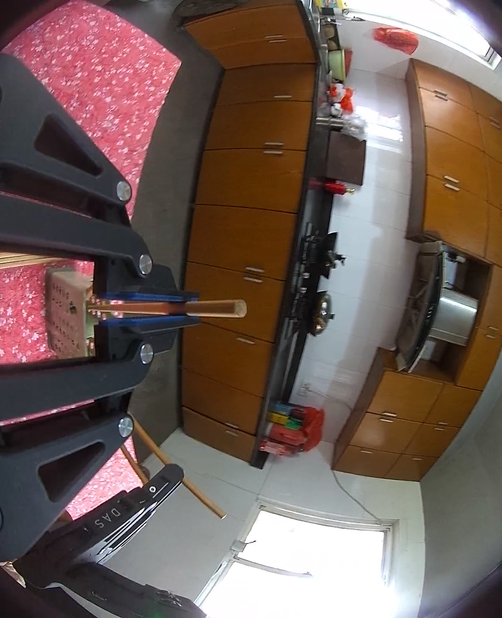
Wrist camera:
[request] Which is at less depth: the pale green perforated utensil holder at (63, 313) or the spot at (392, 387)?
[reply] pale green perforated utensil holder at (63, 313)
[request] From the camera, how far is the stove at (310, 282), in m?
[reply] 1.54
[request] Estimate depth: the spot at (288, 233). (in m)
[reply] 1.22
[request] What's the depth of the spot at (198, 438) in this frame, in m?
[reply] 1.86
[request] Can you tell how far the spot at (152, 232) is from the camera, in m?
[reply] 1.20
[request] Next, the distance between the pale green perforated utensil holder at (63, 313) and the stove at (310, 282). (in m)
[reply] 1.47
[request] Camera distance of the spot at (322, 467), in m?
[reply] 1.73
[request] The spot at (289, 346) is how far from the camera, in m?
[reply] 1.69
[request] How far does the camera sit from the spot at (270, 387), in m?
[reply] 1.48
